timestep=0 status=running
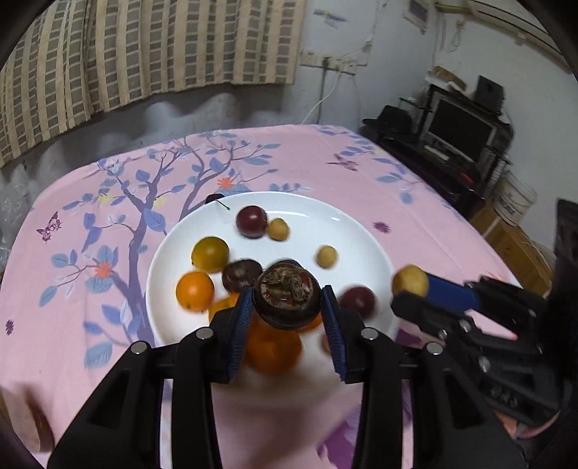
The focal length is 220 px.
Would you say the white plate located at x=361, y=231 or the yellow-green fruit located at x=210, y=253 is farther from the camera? The white plate.
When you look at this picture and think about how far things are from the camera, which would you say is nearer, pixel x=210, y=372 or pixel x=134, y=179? Pixel x=210, y=372.
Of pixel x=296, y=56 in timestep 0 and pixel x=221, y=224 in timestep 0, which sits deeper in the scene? Pixel x=296, y=56 in timestep 0.
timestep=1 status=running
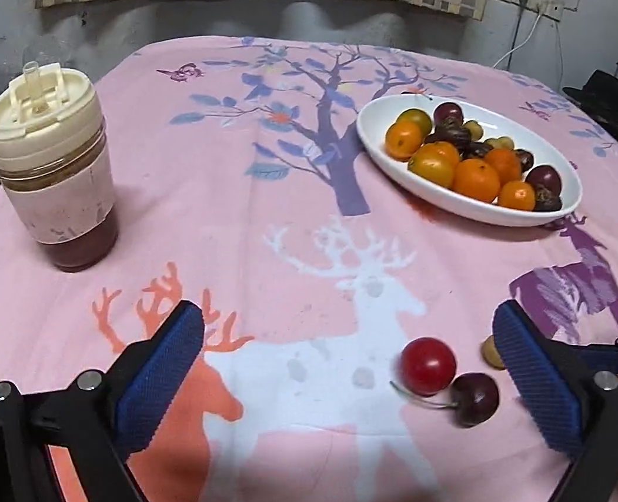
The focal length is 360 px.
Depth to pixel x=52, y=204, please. 171 mm.
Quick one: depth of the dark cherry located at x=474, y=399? 158 mm.
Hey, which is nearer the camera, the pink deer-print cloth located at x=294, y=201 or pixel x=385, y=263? Pixel x=385, y=263.
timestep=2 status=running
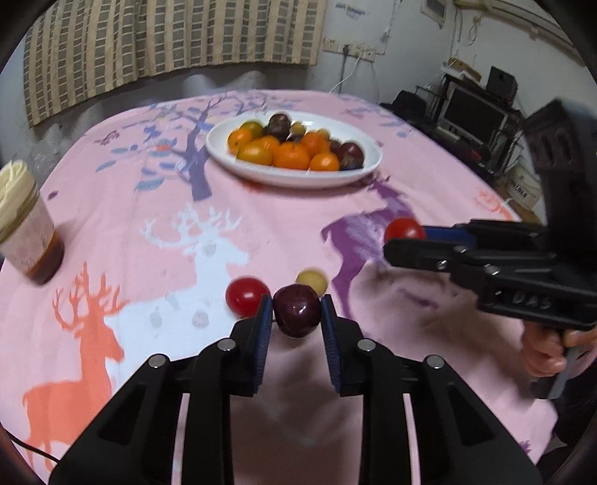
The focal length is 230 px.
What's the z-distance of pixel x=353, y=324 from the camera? 94 mm.
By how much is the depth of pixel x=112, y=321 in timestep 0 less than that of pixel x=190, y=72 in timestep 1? 289 mm.
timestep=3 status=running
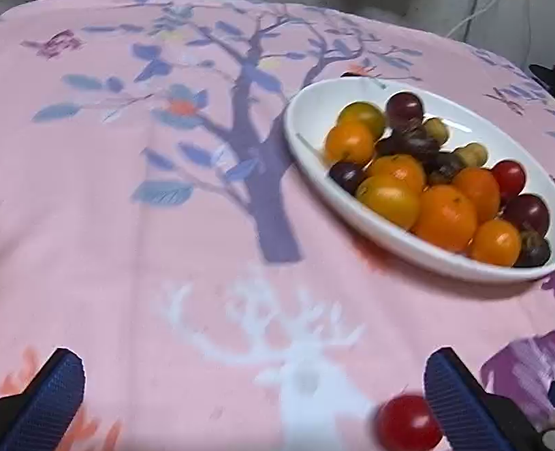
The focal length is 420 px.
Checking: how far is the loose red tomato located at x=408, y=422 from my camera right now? 163 mm.
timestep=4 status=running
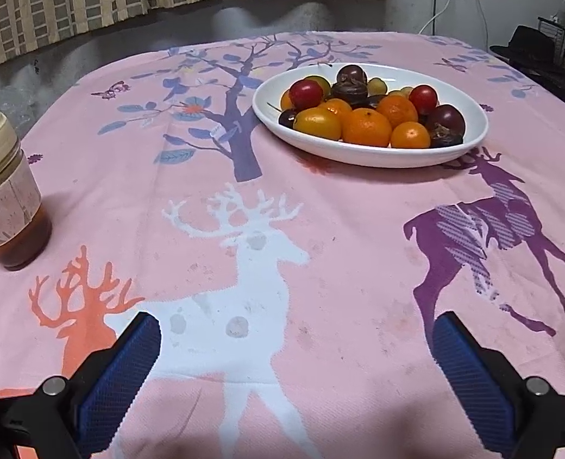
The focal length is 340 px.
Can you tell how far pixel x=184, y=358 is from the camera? 167 mm.
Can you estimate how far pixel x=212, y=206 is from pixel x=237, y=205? 19 mm.
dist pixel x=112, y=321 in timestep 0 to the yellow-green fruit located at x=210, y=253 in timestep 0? 138 mm.
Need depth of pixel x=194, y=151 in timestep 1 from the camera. 321 mm.
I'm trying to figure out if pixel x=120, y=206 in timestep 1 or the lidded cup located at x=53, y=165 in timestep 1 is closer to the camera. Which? The lidded cup located at x=53, y=165 in timestep 1.
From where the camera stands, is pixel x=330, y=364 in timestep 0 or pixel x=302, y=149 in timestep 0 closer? Pixel x=330, y=364 in timestep 0.
